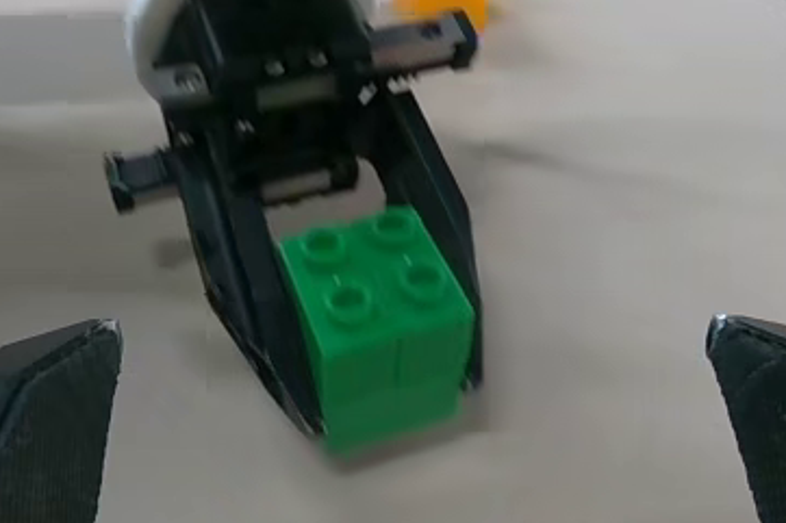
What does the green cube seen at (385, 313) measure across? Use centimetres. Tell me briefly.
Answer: Just about 3.2cm.
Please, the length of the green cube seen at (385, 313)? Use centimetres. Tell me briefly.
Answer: 4.5cm, roughly.
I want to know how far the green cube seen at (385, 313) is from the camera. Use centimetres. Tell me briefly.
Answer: Maybe 16.4cm.
